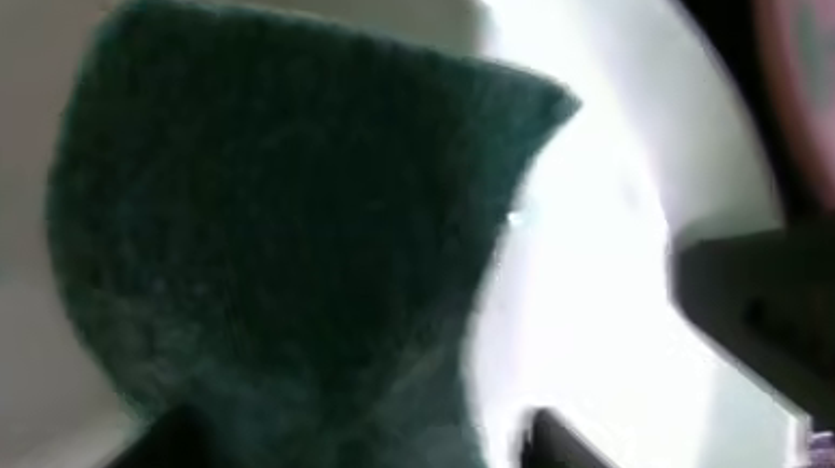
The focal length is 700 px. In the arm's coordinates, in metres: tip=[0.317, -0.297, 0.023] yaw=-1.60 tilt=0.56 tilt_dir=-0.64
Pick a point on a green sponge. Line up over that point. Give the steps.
Green sponge: at (296, 216)
Going straight down, the gripper lands at: (357, 443)
Error right in the picture ≈ -0.011 m
Error up in the picture ≈ 0.032 m
Picture right, in the arm's axes = (cos(yaw), sin(yaw)) = (cos(-1.60), sin(-1.60)) = (-0.029, -1.000)
Picture up, in the arm's axes = (-sin(yaw), cos(yaw)) = (1.000, -0.029)
Move = error right × picture right + error up × picture up = -0.011 × (-0.029, -1.000) + 0.032 × (1.000, -0.029) = (0.032, 0.010) m
Goal = tip + move = (0.317, -0.297) + (0.032, 0.010) = (0.349, -0.287) m
Distance to move = √(0.032² + 0.010²) = 0.034 m
Lined up to begin with (within 0.02 m)? 0.034 ≥ 0.02, so no
